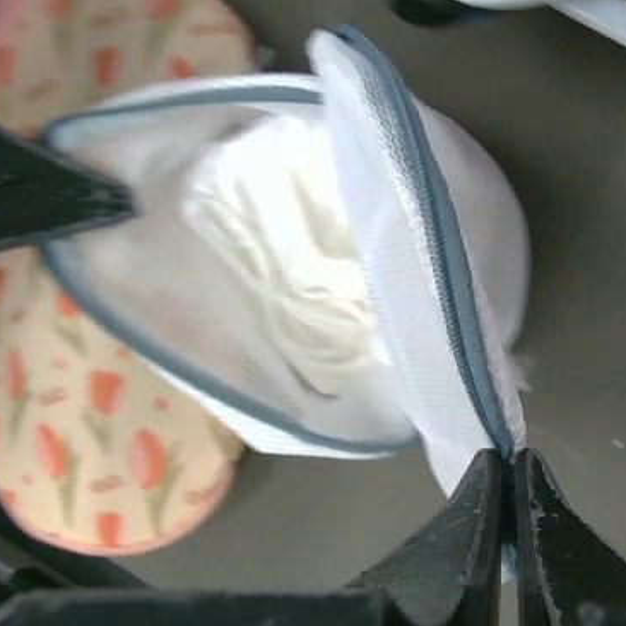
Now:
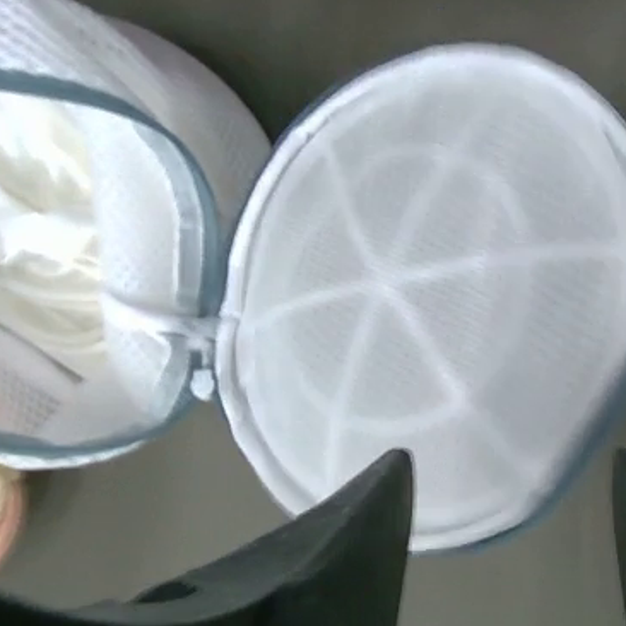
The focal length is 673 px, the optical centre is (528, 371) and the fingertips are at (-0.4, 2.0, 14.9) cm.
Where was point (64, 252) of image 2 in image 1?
[345, 290]
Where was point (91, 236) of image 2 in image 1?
[368, 283]
